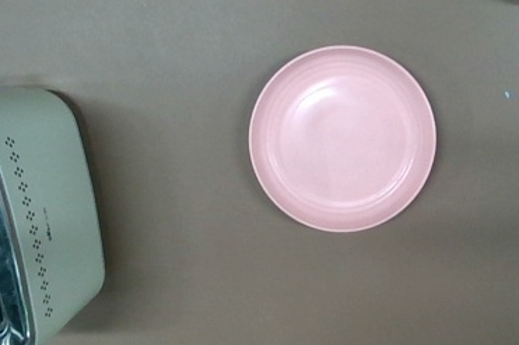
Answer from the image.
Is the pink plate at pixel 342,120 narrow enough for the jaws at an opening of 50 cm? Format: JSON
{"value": true}

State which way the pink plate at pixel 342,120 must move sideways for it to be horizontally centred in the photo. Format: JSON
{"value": "left"}

